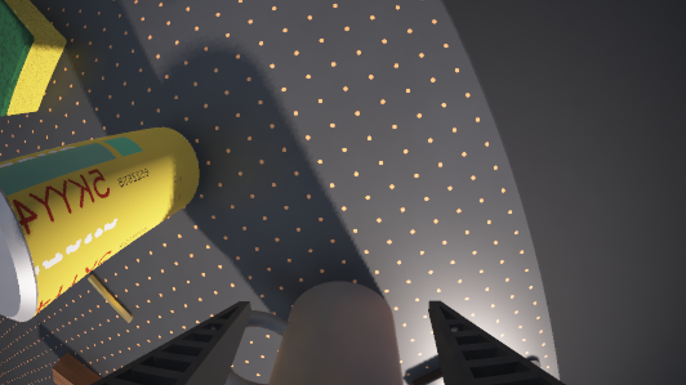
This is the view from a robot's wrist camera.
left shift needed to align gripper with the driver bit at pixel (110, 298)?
yes
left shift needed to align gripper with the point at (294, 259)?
yes
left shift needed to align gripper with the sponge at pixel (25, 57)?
yes
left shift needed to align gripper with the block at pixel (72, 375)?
yes
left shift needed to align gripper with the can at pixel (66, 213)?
yes
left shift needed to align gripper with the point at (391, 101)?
no
